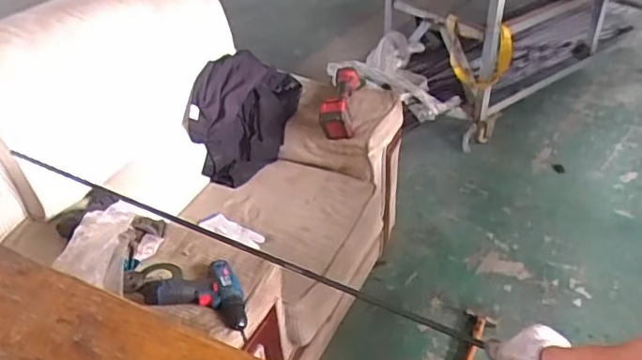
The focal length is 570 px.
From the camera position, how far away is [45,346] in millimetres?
849

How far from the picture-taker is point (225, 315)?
114.9cm

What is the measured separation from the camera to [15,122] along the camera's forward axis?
1432 millimetres

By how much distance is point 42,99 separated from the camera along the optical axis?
1.464 metres

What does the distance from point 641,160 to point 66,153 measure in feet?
7.155

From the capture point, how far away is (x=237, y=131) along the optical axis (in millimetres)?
1763

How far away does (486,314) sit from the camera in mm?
1739

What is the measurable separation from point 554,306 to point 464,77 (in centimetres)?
105.8

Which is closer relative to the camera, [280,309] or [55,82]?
[280,309]

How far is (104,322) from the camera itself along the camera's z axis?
2.880ft

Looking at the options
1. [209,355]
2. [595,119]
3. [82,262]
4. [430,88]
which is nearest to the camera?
[209,355]

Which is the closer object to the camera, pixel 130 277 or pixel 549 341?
pixel 549 341

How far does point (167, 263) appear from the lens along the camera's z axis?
1.284 metres

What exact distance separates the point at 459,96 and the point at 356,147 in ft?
3.117

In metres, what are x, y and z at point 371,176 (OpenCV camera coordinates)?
(0.154, -0.010, 1.761)

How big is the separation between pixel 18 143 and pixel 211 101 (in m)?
0.553

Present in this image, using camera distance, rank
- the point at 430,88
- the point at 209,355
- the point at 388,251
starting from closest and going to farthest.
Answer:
1. the point at 209,355
2. the point at 388,251
3. the point at 430,88

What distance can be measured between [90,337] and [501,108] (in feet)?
6.853

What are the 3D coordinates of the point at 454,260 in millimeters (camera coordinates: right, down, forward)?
(466, 279, 1993)

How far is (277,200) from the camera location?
5.600 feet

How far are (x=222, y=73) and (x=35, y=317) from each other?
3.497 ft

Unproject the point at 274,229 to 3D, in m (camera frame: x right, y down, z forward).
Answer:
(-0.128, 0.136, 1.577)

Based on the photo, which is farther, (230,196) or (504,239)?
(504,239)
